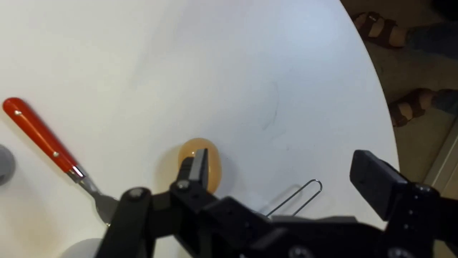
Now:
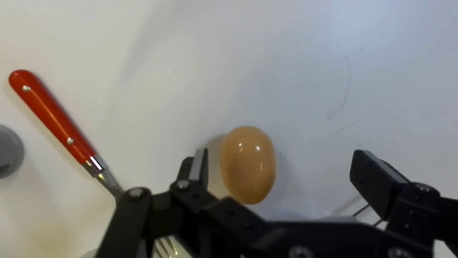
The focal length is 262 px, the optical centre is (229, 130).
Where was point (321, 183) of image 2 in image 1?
[260, 179]
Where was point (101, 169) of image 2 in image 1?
[82, 176]
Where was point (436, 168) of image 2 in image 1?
[346, 164]
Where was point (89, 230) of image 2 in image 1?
[73, 226]
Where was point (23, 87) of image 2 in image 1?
[15, 112]
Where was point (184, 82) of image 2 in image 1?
[148, 105]
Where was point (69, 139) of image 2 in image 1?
[55, 153]
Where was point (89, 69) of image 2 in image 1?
[70, 96]
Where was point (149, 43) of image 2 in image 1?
[119, 75]
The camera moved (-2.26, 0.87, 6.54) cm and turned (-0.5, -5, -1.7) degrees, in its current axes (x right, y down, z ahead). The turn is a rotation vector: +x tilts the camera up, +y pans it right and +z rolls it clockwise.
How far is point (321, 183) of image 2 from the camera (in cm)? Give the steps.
In image 1: (260, 179)
Lens distortion: small
With the camera's turn undone = (260, 179) rotated by (0.5, 5, 1.7) degrees = (282, 179)
Parallax in x = 282 − 321 = -39 px
Pixels from centre = 282 − 229 = 53 px
Depth = (focal length × move right − pixels from centre × move ahead) ÷ parallax = (262 × (-2.26) − 53 × 6.54) ÷ (-39) = (-592.12 − 346.62) ÷ (-39) = -938.74 ÷ (-39) = 24.1 cm
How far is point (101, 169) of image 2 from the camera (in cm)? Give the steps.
In image 1: (82, 176)
Lens distortion: small
With the camera's turn undone = (82, 176) rotated by (0.5, 5, 1.7) degrees = (110, 168)
Parallax in x = 110 − 101 = 9 px, too small to triangulate
Depth by eye ≈ 21.9 cm
